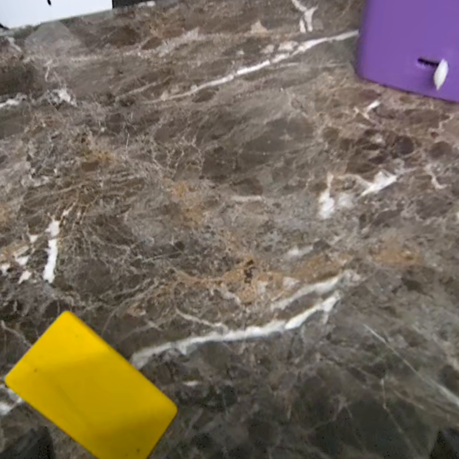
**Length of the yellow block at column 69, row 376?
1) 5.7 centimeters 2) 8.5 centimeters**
1) 5.7 centimeters

